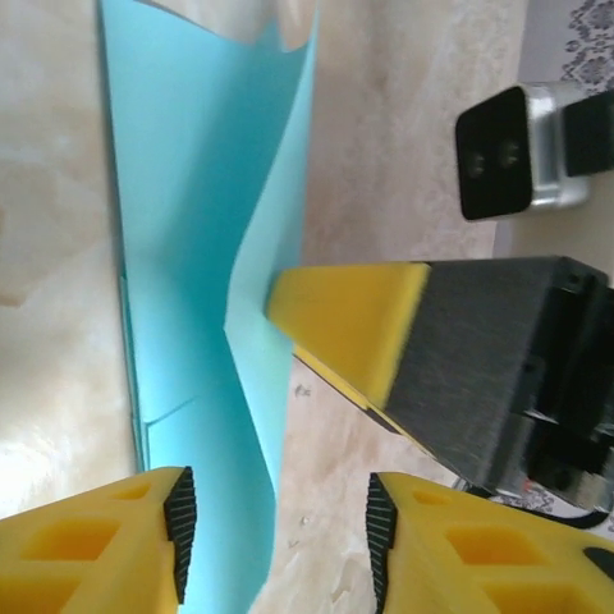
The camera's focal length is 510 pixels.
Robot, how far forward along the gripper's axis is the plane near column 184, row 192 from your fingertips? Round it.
Roughly 7 cm
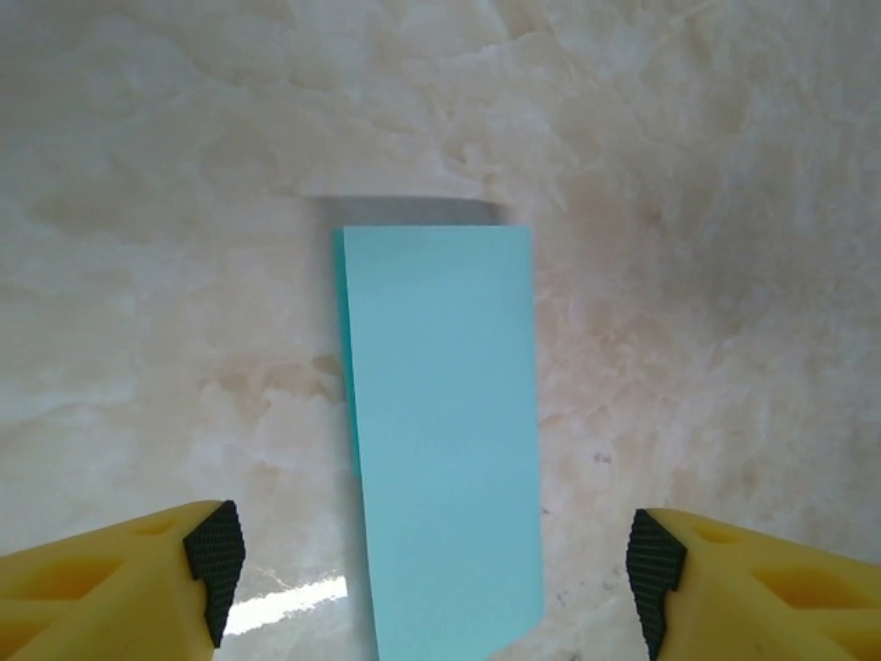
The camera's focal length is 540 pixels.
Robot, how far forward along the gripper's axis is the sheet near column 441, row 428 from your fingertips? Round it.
Roughly 13 cm
